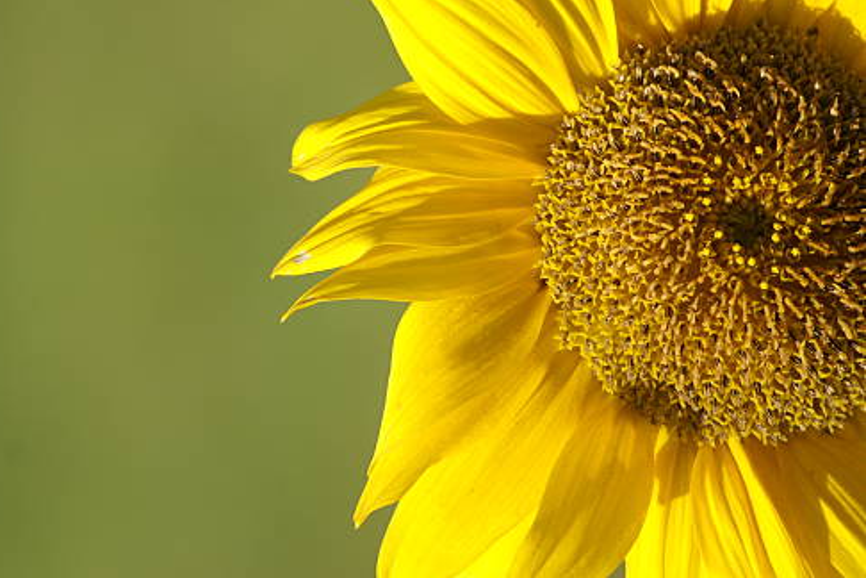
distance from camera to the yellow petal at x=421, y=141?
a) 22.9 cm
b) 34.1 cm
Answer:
b) 34.1 cm
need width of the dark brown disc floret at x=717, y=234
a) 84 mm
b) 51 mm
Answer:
a) 84 mm
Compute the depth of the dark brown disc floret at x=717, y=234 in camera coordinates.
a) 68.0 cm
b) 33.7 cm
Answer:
b) 33.7 cm
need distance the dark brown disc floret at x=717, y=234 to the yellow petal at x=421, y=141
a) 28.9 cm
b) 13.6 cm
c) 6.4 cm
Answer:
c) 6.4 cm
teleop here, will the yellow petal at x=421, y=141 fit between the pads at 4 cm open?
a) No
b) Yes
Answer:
b) Yes
